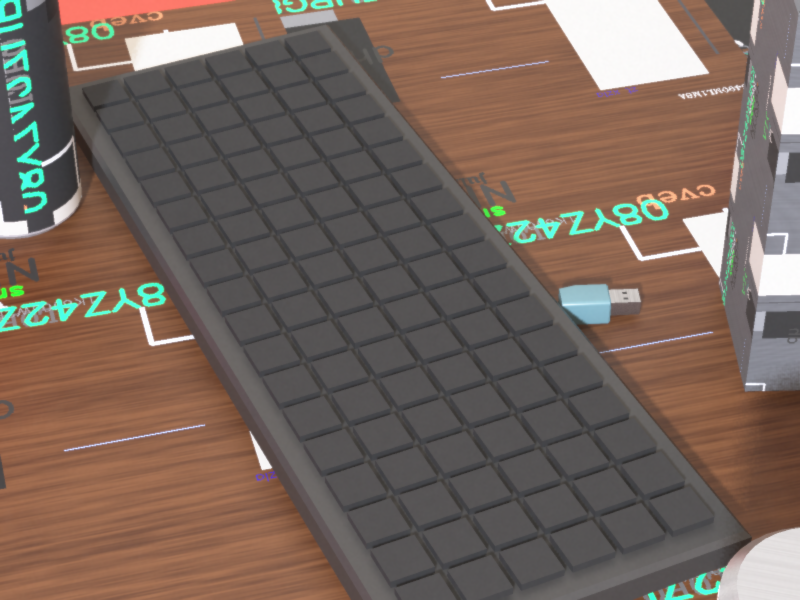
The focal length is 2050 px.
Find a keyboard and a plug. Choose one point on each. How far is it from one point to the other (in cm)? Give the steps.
Keyboard: at (390, 338), depth: about 76.0 cm
Plug: at (598, 303), depth: about 78.5 cm
Difference in the image plane: about 8.1 cm
Depth difference = 78.5 - 76.0 = 2.5 cm
Total distance = sqrt(difference in the image plane^2 + depth difference^2) = sqrt(8.1^2 + 2.5^2) = 8.5 cm
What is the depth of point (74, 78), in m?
0.927
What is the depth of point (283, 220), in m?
0.816
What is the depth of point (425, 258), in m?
0.797
